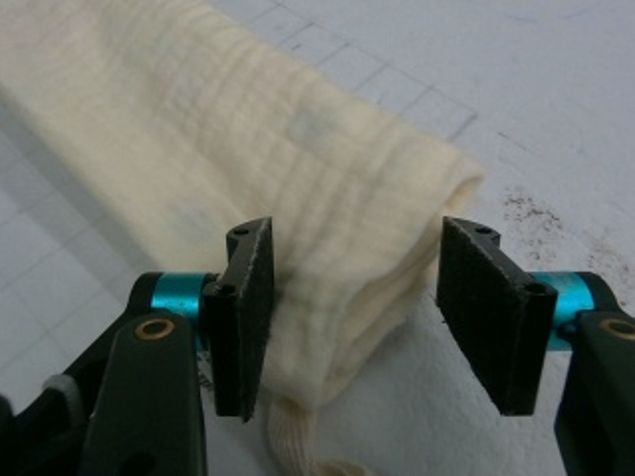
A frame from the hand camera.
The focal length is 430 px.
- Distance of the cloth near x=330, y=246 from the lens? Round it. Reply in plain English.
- The cloth near x=330, y=246 has a depth from the camera of 10 cm.
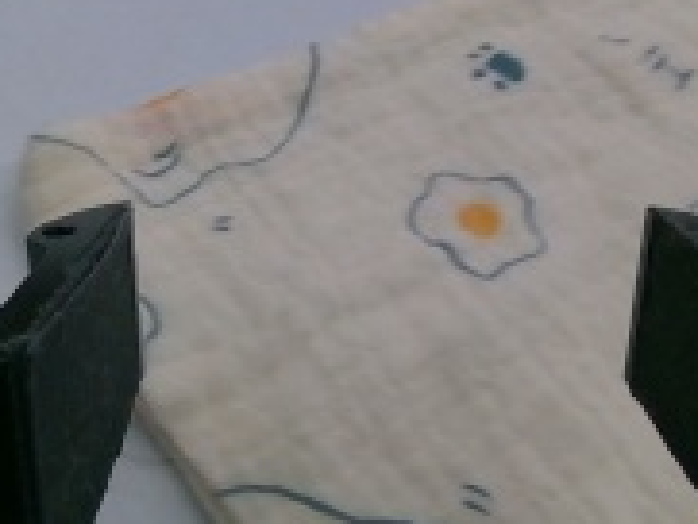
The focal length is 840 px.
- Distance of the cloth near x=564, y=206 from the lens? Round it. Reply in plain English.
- The cloth near x=564, y=206 has a depth from the camera of 19 cm.
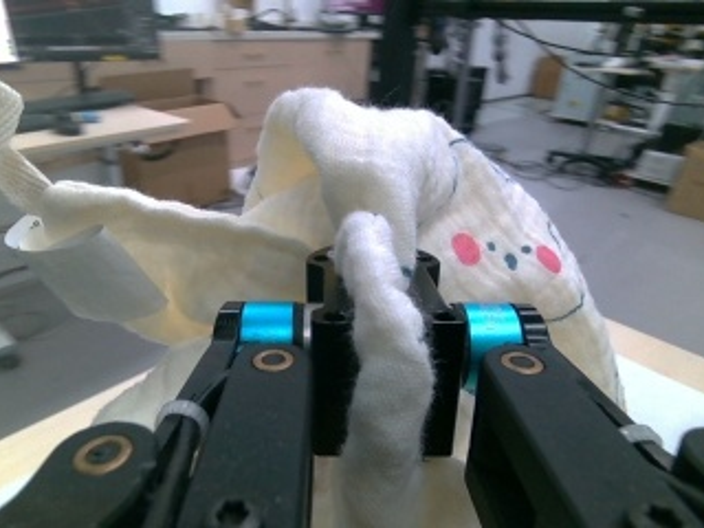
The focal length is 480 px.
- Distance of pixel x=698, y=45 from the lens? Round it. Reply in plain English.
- Pixel x=698, y=45 has a depth from the camera of 341 cm.
